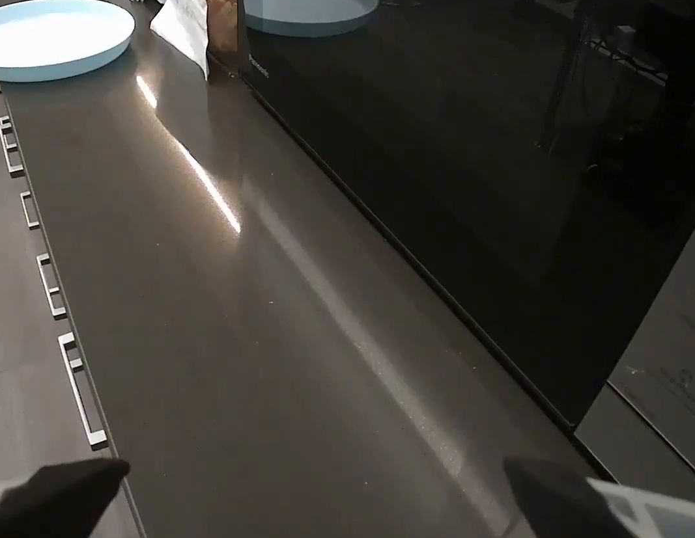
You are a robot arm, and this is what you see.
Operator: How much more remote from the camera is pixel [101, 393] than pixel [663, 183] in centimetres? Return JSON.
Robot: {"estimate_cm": 8.6}
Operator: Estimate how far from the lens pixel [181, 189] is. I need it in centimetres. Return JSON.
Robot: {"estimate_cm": 45.6}
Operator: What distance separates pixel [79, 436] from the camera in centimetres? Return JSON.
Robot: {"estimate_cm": 123.6}
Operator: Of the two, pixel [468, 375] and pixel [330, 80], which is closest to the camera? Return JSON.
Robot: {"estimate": "pixel [468, 375]"}
